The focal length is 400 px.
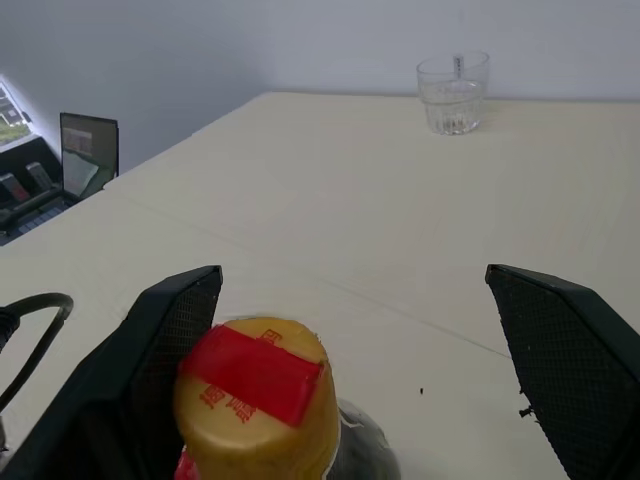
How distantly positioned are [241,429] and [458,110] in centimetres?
47.5

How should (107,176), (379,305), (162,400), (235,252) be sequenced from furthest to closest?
1. (107,176)
2. (235,252)
3. (379,305)
4. (162,400)

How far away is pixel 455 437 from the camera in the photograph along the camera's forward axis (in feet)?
0.687

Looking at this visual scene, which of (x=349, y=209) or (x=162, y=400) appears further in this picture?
(x=349, y=209)

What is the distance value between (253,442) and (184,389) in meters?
0.015

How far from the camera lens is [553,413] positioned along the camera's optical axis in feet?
0.245

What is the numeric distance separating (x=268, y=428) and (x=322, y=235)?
0.325 meters

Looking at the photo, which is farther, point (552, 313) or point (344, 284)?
point (344, 284)

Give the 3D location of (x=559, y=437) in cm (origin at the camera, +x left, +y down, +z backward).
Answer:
(-4.6, 3.7, -7.3)

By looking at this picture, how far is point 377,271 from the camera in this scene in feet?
1.082

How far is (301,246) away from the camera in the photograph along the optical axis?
0.382 m

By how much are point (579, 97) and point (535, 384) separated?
0.514 metres

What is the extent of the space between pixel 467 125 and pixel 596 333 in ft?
1.497

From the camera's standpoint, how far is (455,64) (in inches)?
18.91

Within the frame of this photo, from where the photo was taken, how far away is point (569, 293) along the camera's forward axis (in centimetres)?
7.4

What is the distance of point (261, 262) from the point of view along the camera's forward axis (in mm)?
377

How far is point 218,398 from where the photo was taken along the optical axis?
0.226 ft

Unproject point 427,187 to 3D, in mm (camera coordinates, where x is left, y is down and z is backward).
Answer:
(-117, -53, -408)

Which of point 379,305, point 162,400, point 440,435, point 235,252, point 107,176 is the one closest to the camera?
point 162,400

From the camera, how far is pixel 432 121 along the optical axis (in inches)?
19.09

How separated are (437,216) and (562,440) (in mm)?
307

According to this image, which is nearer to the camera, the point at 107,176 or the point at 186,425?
the point at 186,425

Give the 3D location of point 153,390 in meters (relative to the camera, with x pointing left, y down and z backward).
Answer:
(0.025, 0.024, -0.062)
